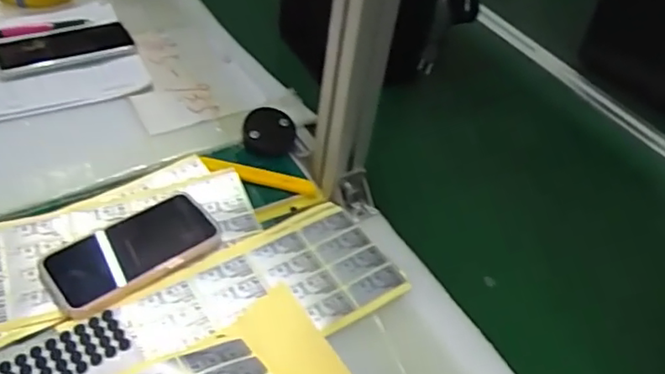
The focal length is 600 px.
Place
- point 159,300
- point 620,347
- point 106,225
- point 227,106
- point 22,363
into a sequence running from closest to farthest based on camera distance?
1. point 22,363
2. point 159,300
3. point 106,225
4. point 227,106
5. point 620,347

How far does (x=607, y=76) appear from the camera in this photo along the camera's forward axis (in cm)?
94.6

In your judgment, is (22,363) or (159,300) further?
(159,300)

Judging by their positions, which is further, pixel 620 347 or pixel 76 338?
pixel 620 347

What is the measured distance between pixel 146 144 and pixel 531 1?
2.534 feet

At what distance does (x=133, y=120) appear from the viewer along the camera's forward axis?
27.15 inches

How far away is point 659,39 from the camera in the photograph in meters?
0.896

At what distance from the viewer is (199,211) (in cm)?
59.0

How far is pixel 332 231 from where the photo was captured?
1.923ft

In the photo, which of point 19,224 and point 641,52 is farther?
point 641,52

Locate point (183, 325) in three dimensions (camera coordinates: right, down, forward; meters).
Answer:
(-0.124, 0.116, 0.504)

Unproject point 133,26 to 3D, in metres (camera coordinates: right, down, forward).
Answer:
(-0.267, -0.216, 0.810)

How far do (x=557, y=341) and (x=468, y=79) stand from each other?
38.9cm

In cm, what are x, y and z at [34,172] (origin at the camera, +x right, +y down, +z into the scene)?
(-30.1, -1.5, 61.1)

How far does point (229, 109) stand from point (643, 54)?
0.636 m

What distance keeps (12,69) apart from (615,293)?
81.7cm

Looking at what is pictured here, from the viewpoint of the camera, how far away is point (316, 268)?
557mm

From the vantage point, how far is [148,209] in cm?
58.9

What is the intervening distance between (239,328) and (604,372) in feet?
1.891

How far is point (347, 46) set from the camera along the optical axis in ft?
1.708

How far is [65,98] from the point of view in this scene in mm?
696

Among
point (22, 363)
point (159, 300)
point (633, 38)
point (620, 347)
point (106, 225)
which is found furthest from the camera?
point (633, 38)

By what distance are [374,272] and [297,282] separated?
2.84 inches
